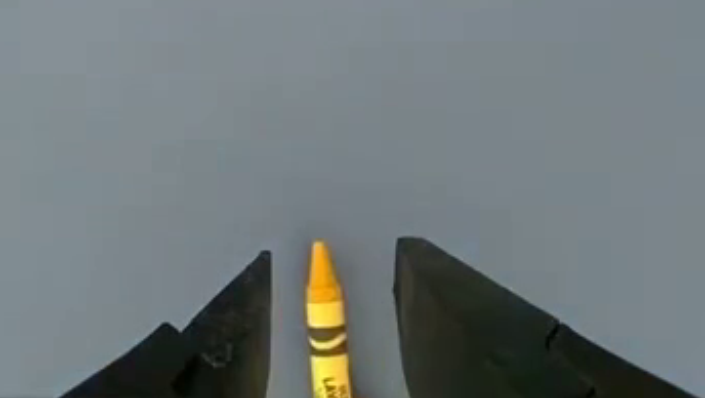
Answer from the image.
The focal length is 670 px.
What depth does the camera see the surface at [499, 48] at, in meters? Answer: 0.165 meters
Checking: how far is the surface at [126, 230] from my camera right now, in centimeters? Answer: 15.5 centimeters
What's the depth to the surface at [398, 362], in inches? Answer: 6.3 inches
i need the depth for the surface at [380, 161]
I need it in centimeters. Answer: 16.1 centimeters
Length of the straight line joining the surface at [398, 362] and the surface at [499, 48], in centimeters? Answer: 7.8 centimeters
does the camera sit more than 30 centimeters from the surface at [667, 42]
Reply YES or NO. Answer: NO
